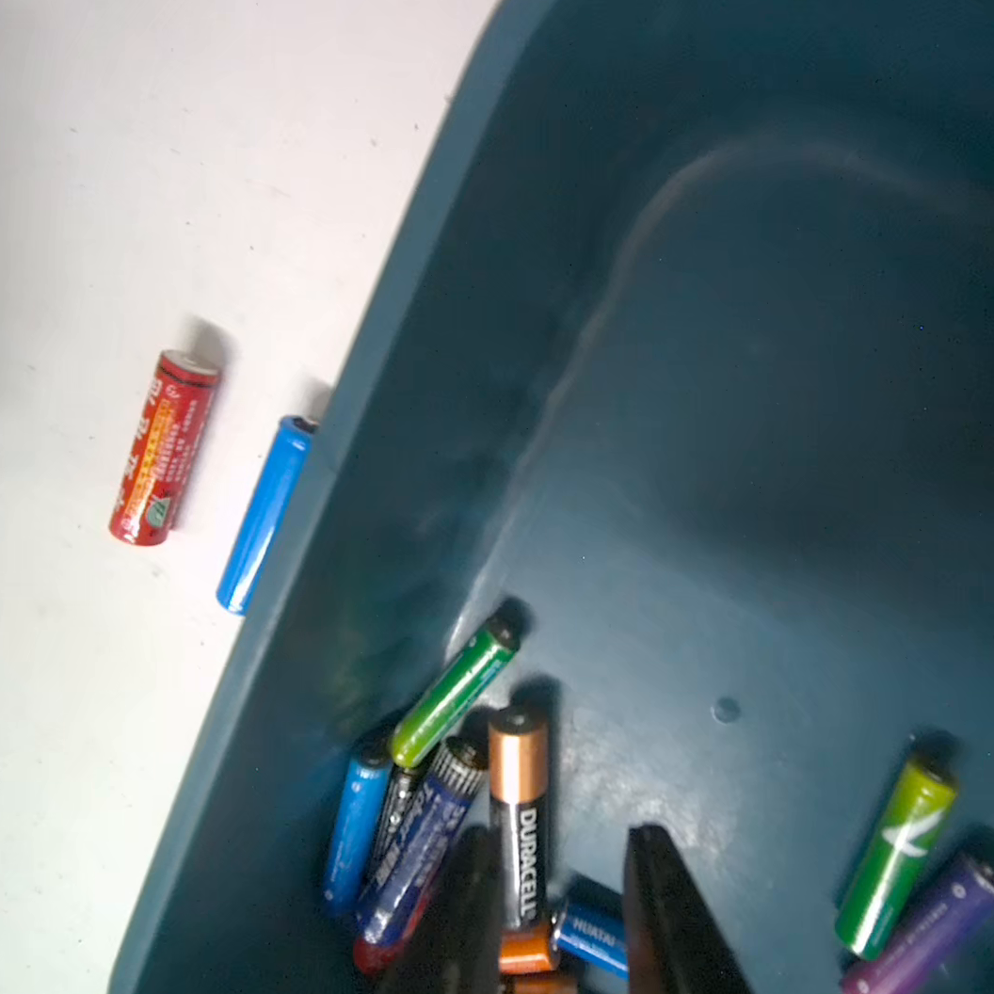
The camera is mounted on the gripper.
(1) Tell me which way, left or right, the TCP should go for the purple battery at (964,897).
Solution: Right, judging by the image.
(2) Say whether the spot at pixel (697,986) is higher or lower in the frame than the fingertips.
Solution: In the frame, the spot at pixel (697,986) appears lower than the fingertips.
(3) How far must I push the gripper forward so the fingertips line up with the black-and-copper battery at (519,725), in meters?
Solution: That'd be 0.049 meters.
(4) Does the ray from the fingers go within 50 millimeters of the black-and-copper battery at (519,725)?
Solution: yes
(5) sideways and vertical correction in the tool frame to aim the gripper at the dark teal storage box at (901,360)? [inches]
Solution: To line the gripper up with the dark teal storage box at (901,360) in its own frame, it should move 2.7 inches to the right and 2.2 inches up.
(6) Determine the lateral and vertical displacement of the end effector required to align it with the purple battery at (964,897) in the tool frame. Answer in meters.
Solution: The alignment correction needed for the purple battery at (964,897) in gripper coordinates is 0.088 meters to the right and 0.042 meters down.
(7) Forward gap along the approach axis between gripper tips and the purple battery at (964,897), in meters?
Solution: About 0.024 meters along the axis.
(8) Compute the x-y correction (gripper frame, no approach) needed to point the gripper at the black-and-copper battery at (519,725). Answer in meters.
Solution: Aligning the claw with the black-and-copper battery at (519,725) in the gripper's frame takes 0.007 meters to the left and 0.022 meters down.
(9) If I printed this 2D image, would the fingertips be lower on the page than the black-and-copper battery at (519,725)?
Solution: Yes.
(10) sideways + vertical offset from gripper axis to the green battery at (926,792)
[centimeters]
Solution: The in-plane displacement from the gripper axis to the green battery at (926,792) amounts to 7.8 centimeters to the right and 2.2 centimeters down.
